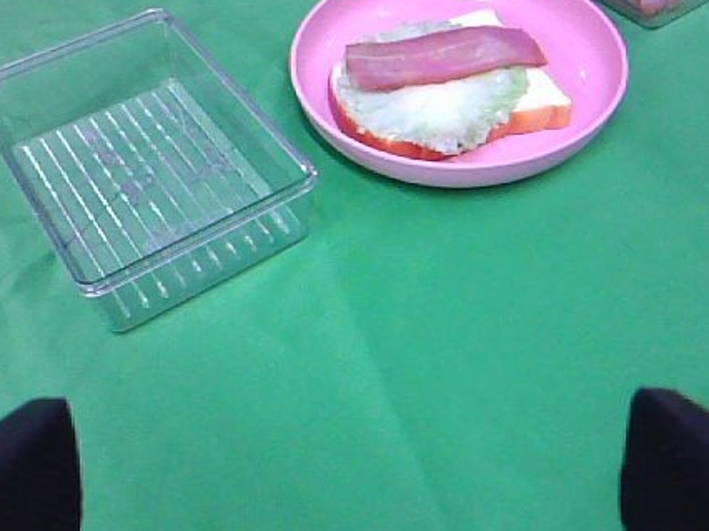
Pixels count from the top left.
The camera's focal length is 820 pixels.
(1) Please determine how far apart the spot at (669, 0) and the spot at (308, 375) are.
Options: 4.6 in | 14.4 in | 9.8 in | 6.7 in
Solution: 14.4 in
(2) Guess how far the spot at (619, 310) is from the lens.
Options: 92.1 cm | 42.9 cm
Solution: 42.9 cm
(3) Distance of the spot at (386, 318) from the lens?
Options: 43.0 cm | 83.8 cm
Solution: 43.0 cm
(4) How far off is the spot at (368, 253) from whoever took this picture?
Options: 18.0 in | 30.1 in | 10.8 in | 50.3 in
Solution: 18.0 in
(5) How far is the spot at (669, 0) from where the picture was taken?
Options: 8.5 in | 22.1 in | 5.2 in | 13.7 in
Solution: 22.1 in
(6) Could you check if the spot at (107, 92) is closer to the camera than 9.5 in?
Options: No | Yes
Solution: No
